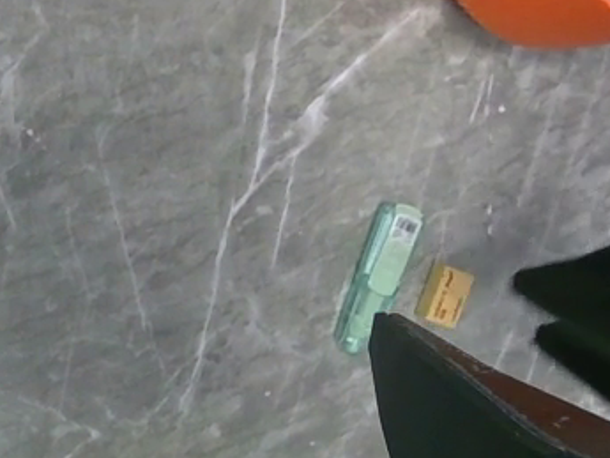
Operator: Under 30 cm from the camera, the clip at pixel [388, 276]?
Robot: No.
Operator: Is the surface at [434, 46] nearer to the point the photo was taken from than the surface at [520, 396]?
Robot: No.
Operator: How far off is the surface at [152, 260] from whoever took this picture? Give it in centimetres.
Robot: 32.9
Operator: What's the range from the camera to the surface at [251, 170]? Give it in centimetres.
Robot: 34.7
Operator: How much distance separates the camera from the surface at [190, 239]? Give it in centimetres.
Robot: 33.7
